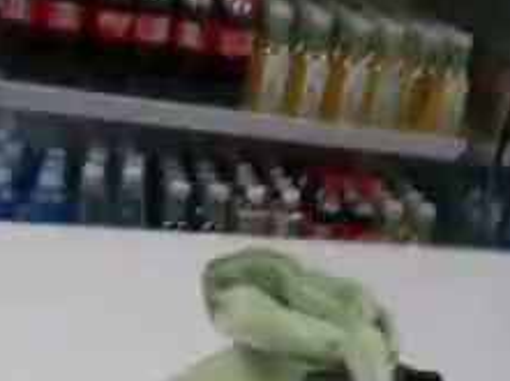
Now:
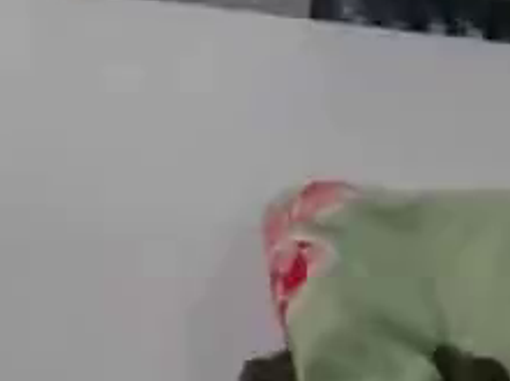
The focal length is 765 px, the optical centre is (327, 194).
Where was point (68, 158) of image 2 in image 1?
out of view
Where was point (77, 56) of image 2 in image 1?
out of view
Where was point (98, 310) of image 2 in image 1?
out of view
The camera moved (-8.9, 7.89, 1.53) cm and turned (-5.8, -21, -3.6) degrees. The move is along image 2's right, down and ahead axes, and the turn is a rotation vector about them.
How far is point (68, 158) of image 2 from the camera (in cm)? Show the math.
In image 1: out of view, so can't triangulate
Depth ~ 32.4 cm
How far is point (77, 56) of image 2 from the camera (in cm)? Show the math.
In image 1: out of view, so can't triangulate
Depth ~ 43.5 cm
